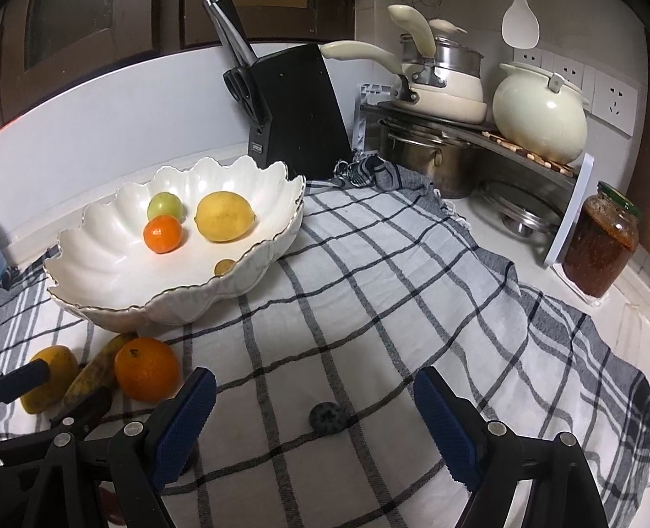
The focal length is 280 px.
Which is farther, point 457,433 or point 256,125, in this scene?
point 256,125

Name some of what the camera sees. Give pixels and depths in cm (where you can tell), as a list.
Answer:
- sauce jar (600, 240)
- checked cloth (355, 297): 24.8 cm

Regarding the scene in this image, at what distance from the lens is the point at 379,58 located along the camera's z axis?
31.8 cm

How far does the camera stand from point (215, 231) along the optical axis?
27.0 cm

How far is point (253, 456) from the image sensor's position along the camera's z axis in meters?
0.136

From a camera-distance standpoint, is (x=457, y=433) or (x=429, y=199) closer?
(x=457, y=433)

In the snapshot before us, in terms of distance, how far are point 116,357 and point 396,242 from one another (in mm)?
300

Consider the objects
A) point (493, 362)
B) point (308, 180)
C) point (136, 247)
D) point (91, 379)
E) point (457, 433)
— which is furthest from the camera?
point (308, 180)

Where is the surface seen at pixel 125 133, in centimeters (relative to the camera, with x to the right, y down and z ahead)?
(-31.5, -22.1, 33.6)

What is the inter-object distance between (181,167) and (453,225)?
0.428 meters

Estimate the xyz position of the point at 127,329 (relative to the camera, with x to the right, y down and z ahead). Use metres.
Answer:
(-0.144, 0.044, 0.167)

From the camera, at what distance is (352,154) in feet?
1.483

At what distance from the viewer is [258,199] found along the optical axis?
33.5 centimetres

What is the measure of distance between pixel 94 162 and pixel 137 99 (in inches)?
4.91

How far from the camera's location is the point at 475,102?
35.1 cm

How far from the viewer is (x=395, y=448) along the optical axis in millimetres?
143

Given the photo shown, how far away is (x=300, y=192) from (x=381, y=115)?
285 mm

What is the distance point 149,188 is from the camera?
0.330 meters
